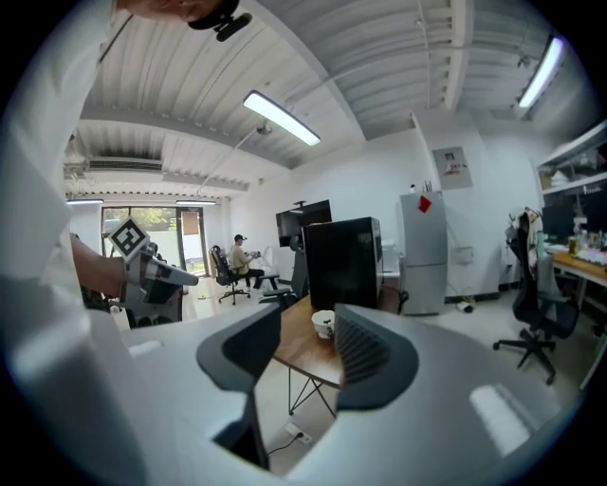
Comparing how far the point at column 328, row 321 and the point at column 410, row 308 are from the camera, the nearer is the point at column 328, row 321.
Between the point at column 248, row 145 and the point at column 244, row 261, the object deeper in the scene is the point at column 244, row 261.
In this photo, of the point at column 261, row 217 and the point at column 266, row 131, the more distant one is the point at column 261, row 217.
